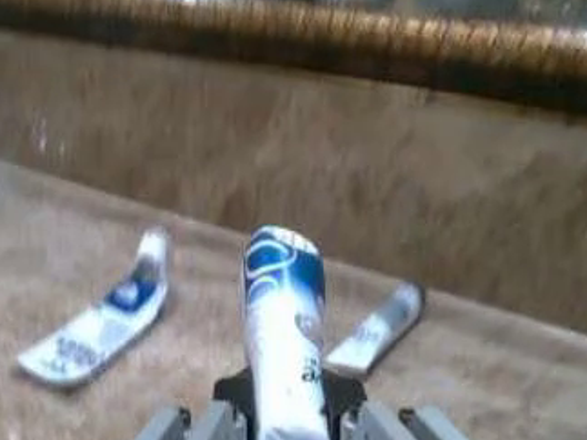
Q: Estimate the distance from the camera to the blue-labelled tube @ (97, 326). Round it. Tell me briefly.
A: I'd say 42 centimetres.
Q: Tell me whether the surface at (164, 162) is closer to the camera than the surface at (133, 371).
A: No
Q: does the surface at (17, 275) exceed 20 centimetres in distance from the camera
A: Yes
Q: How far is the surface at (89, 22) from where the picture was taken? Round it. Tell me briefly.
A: 58 centimetres.
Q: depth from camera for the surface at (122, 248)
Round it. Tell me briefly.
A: Around 54 centimetres.
